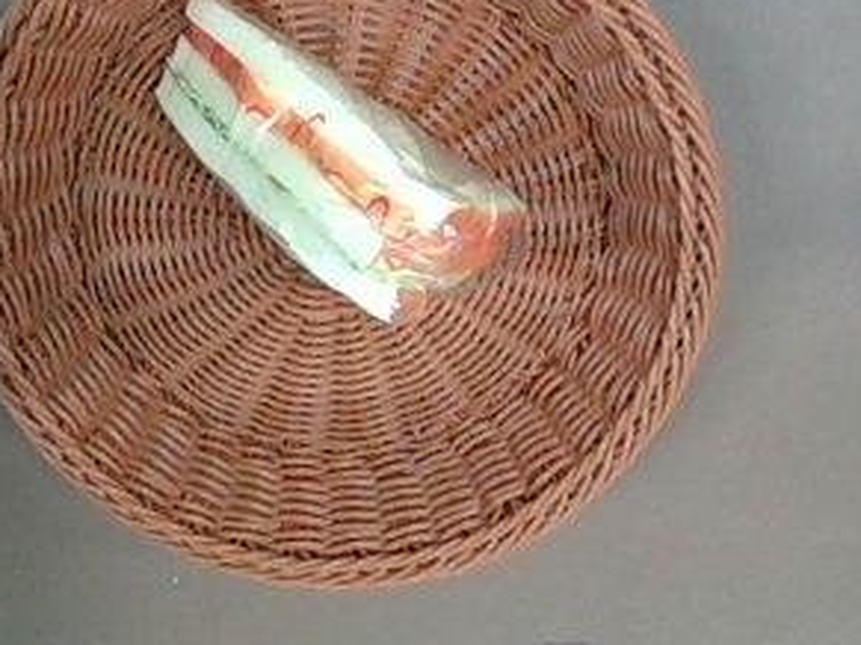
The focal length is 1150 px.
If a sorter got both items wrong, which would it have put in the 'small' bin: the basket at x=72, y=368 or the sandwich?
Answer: the basket
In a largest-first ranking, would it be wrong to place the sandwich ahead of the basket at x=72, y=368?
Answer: yes
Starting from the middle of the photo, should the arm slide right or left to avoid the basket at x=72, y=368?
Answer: right
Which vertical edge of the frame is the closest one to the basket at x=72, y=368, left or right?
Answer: left
